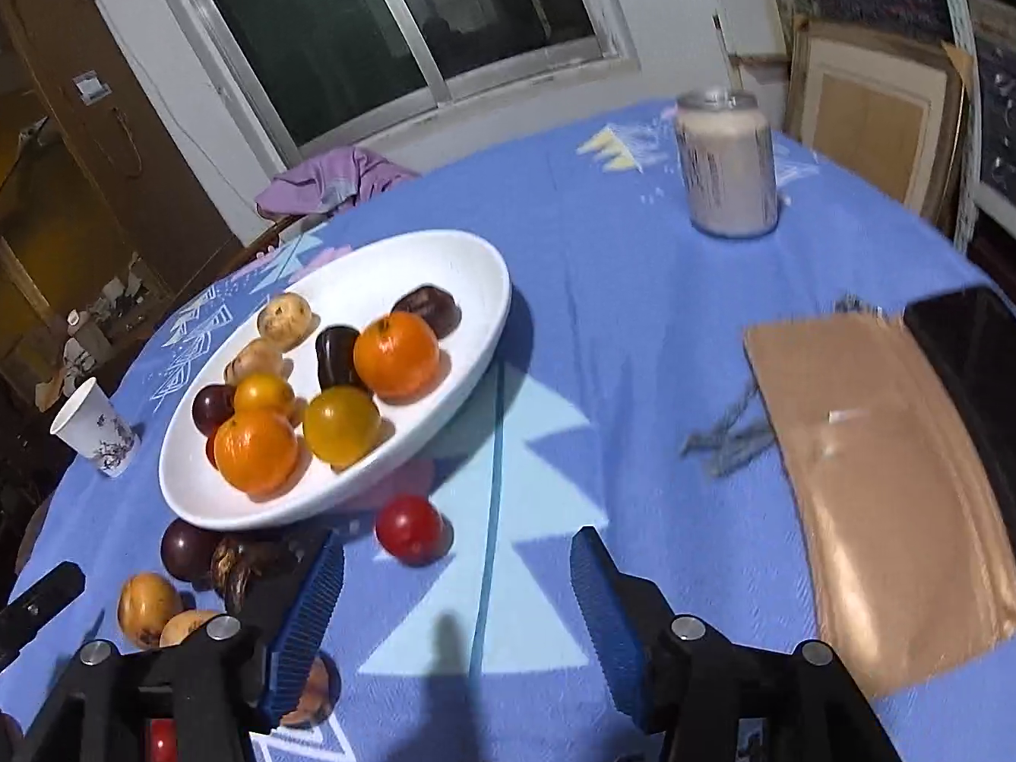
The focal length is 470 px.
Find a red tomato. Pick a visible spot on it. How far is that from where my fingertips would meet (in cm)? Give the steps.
Where the fingertips would meet: pixel (462, 547), depth ≈ 12.9 cm
Red tomato: pixel (409, 527), depth ≈ 17.8 cm
Forward = object depth − fingertip depth = 17.8 − 12.9 = 4.9 cm
Right of the fingertips ≈ -2.0 cm
Down from the fingertips ≈ 0.6 cm
Distance = √(forward² + right² + down²) = √(4.9² + (-2.0)² + 0.6²) = 5.3 cm
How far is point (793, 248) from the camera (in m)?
0.219
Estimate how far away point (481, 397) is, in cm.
24.1
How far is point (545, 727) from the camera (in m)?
0.123
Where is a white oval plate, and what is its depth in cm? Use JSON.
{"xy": [479, 280], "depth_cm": 28.0}
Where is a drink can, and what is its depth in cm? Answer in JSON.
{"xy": [728, 162], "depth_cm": 21.0}
